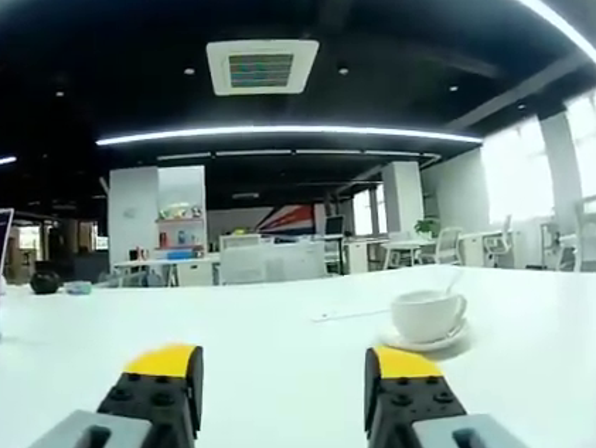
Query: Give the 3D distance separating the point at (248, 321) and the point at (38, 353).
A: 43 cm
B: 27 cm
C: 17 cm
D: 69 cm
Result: A
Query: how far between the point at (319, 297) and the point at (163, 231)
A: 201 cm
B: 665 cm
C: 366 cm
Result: C
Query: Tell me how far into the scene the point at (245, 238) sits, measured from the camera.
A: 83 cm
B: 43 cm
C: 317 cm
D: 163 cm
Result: C
